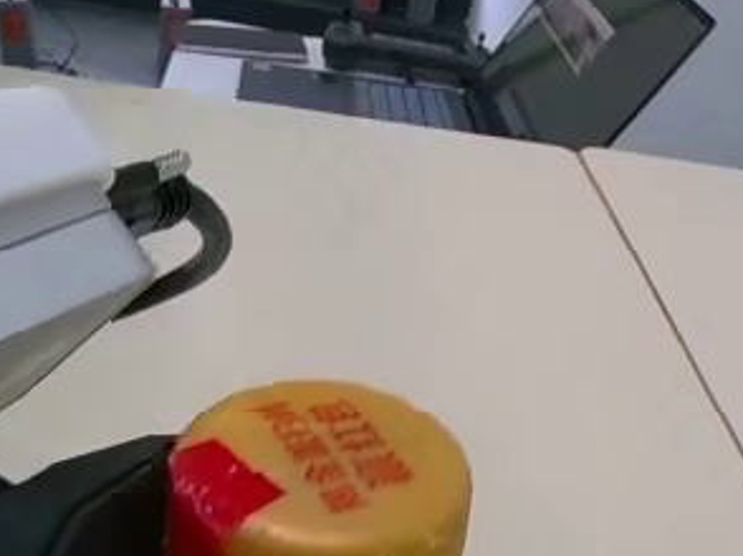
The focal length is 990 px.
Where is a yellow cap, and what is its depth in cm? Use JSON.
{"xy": [319, 496], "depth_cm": 9.1}
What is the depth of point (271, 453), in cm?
9.5
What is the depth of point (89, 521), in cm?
7.5
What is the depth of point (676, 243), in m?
0.550
